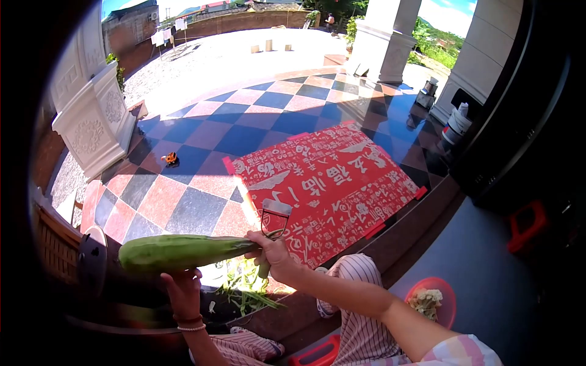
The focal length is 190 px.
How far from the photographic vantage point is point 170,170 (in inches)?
38.69

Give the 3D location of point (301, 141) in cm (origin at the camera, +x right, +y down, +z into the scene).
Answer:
(-10.2, -30.8, 128.9)

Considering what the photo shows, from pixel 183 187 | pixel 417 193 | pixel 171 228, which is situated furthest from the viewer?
pixel 417 193

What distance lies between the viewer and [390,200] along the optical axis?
109.3cm

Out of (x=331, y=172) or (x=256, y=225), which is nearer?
(x=256, y=225)

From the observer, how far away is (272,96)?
167.6 cm

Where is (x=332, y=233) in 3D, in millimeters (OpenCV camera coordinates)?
(81, 238, 909)

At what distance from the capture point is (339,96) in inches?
73.27

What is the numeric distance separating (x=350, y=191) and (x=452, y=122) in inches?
64.58

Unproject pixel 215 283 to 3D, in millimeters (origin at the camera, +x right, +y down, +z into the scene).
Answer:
(-433, 424, 643)

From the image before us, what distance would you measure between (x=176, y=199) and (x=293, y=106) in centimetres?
122.5

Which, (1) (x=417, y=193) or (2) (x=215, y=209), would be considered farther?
(1) (x=417, y=193)

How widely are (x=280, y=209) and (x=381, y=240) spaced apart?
0.685 metres

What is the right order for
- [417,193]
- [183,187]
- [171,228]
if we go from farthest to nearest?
1. [417,193]
2. [183,187]
3. [171,228]

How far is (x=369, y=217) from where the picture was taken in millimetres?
997

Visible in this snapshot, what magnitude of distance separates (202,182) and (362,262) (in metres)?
0.988

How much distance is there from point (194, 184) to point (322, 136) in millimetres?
950

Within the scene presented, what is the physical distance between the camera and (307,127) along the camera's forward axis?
1398 mm

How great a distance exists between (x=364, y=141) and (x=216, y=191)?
44.01 inches

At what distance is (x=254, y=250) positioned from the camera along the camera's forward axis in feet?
1.108

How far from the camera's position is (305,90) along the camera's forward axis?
185.0cm

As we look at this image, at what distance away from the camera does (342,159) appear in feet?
4.071

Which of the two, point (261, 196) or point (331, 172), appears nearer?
point (261, 196)
